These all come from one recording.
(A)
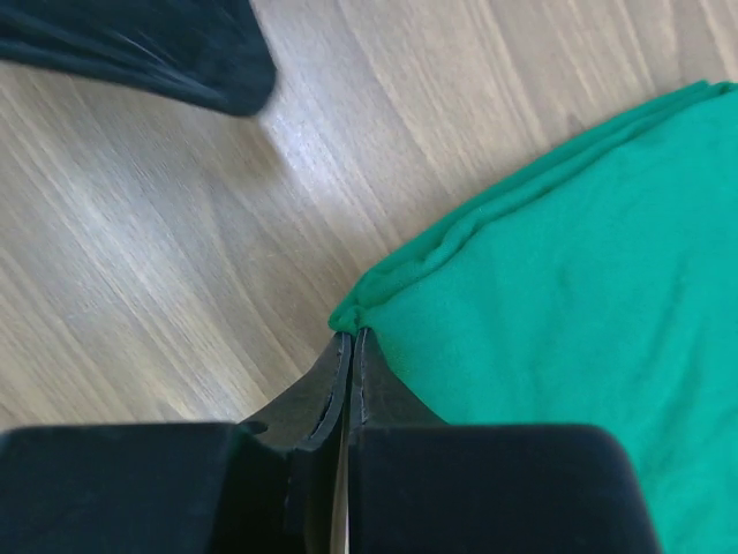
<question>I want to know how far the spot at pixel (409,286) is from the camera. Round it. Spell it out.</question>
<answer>Nineteen centimetres.</answer>
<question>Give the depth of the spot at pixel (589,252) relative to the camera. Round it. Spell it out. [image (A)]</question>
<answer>Nineteen centimetres.</answer>
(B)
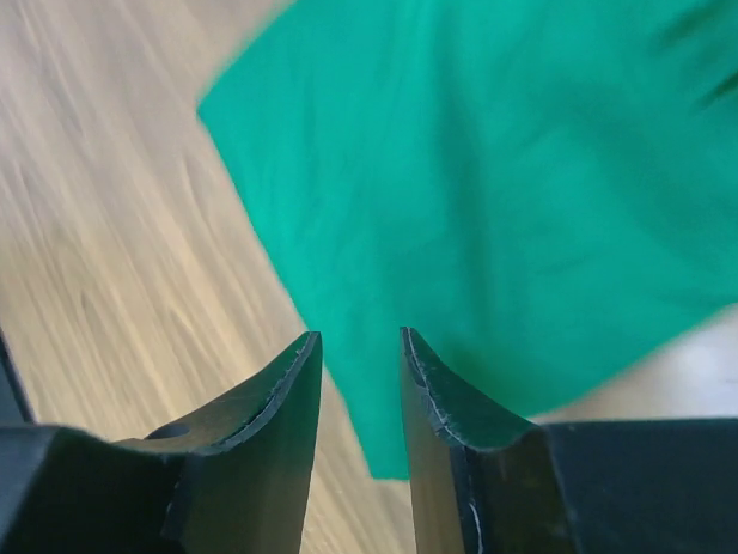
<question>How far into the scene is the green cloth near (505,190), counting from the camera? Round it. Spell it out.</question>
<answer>Nineteen centimetres.</answer>
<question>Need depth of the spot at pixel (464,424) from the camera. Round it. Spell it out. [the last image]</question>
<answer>Eight centimetres.</answer>
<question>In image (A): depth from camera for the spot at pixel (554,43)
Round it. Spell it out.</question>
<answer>Nineteen centimetres.</answer>
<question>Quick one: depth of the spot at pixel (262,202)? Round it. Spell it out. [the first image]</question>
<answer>Eighteen centimetres.</answer>
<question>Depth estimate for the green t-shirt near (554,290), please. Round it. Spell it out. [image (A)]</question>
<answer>Nineteen centimetres.</answer>
